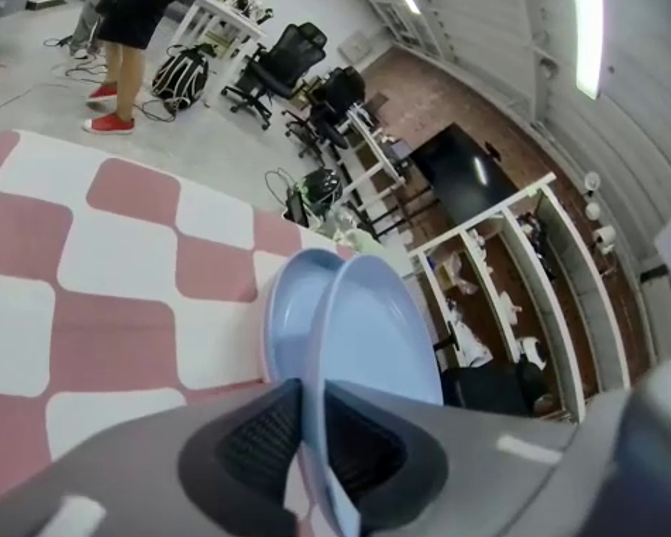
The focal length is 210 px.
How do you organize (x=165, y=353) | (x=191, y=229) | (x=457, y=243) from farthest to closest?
(x=457, y=243) → (x=191, y=229) → (x=165, y=353)

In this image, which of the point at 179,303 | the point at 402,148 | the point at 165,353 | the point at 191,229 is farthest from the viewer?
the point at 402,148

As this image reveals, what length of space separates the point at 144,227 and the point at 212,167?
51.17 inches

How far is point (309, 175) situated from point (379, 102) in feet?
7.98

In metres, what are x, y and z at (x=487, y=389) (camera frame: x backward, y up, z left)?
(-1.110, -0.744, -0.985)

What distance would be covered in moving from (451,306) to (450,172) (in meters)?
1.36

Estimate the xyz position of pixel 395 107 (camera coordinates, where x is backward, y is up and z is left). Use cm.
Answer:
(-308.7, 267.2, -106.9)

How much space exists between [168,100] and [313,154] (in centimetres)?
196.2

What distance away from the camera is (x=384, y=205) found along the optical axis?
292.9cm

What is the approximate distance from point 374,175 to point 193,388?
3.41 meters

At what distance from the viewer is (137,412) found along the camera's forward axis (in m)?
0.08

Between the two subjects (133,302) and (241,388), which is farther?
(241,388)

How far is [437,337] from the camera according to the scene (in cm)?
223.3

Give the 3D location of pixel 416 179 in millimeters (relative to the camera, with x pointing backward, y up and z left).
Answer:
(-2674, 1167, -1085)

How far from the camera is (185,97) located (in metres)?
0.97

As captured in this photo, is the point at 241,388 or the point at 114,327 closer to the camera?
the point at 114,327

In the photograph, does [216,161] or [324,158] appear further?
[324,158]

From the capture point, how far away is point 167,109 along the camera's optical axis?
953mm

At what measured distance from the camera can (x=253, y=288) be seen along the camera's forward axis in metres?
0.20

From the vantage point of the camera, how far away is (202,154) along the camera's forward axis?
108.2 cm

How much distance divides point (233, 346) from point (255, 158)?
176.4cm

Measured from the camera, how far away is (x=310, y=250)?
0.23m

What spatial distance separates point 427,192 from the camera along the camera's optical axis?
2.52 meters
